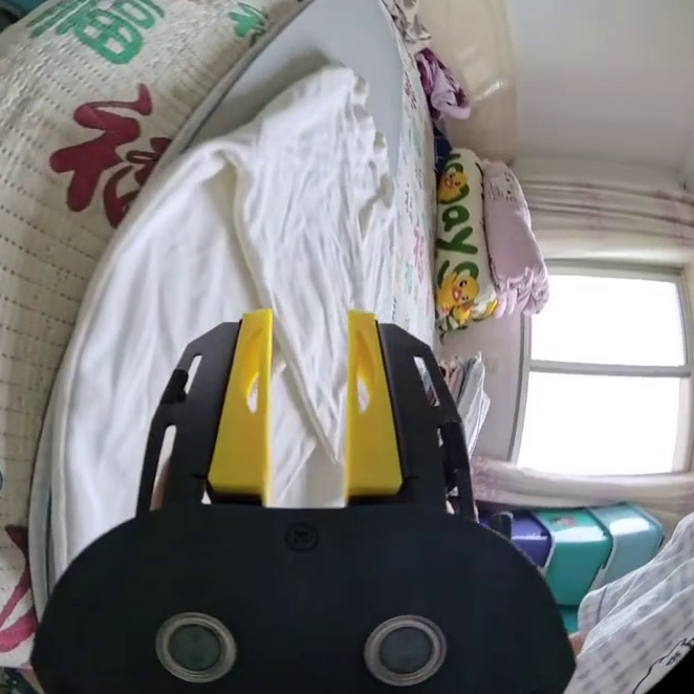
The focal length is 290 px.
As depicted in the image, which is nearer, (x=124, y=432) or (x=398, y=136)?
(x=124, y=432)

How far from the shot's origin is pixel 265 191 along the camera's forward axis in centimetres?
20.9

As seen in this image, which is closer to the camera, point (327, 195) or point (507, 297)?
point (327, 195)

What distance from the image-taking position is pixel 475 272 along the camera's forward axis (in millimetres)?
1177

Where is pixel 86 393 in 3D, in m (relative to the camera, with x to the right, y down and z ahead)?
(-0.121, 0.027, 0.104)

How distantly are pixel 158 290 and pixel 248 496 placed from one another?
130mm

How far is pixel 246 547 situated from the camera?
47 mm

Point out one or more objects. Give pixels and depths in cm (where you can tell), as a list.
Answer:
- grey board [327, 35]
- white long sleeve [222, 266]: 18.2 cm

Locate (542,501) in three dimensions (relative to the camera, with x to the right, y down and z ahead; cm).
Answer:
(97.2, 78.0, 118.8)

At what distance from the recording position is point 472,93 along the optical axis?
1.337 meters

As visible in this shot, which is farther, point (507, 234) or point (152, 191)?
point (507, 234)

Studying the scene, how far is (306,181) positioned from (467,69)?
1.954 meters

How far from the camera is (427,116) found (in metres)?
1.151

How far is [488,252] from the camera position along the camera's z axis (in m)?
1.198

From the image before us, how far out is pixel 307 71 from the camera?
24.2cm

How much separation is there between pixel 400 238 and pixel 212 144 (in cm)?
57.2

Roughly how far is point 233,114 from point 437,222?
1.306m

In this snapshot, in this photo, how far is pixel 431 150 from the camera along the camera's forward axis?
1223 mm
